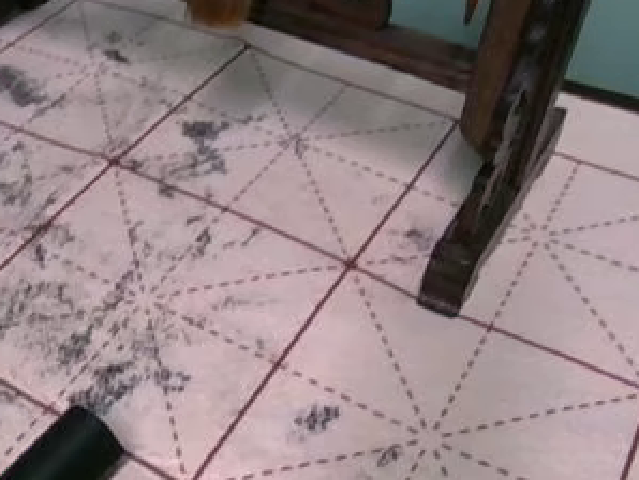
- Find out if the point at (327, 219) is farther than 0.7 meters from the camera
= Nope
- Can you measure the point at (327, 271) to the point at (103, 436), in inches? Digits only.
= 4.0
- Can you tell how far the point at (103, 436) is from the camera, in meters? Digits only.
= 0.216
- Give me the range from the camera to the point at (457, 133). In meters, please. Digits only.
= 0.353
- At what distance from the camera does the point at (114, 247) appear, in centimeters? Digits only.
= 28.9
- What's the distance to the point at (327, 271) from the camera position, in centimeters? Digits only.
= 28.9
